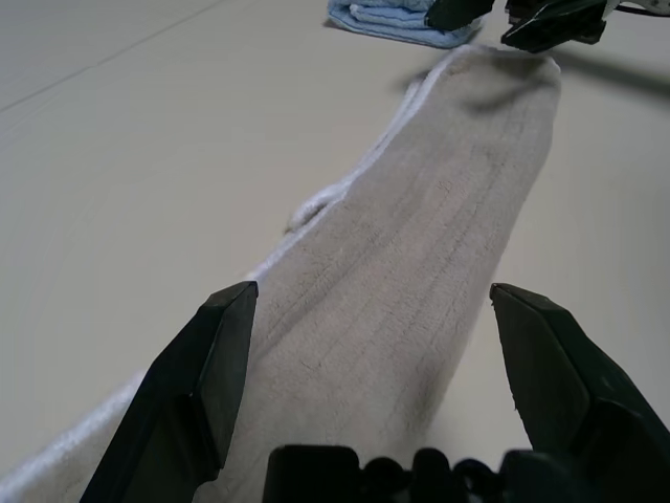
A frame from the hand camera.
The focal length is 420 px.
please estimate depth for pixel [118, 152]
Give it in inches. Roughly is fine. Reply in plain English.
The range from the camera to pixel [118, 152] is 12 in.

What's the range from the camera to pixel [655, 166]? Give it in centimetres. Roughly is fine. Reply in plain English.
Pixel [655, 166] appears at a camera distance of 30 cm.

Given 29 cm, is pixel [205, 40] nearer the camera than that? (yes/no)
No

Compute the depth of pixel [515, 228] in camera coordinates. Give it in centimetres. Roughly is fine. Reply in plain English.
Pixel [515, 228] has a depth from the camera of 26 cm.

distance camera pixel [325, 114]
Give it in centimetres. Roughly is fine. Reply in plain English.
Pixel [325, 114] lies at roughly 35 cm from the camera.

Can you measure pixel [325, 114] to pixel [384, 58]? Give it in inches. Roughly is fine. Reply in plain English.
Taking depth into account, pixel [325, 114] and pixel [384, 58] are 5 in apart.

